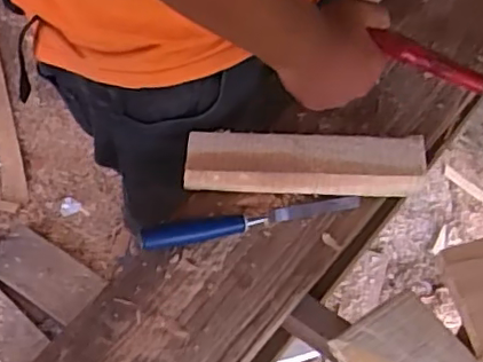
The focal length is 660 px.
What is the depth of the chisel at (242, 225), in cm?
66.8
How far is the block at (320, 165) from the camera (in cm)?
67.0
